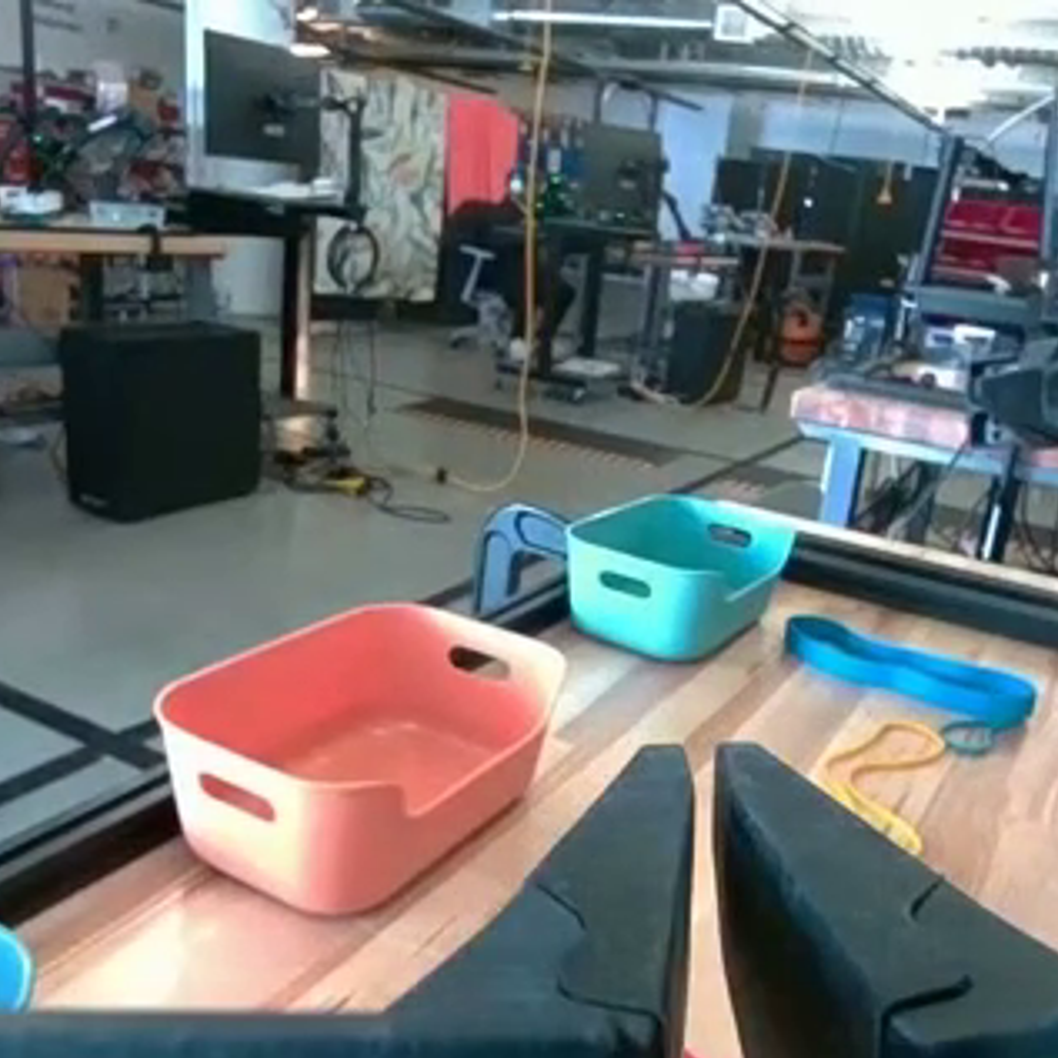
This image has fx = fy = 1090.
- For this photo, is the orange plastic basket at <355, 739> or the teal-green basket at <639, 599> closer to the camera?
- It's the orange plastic basket.
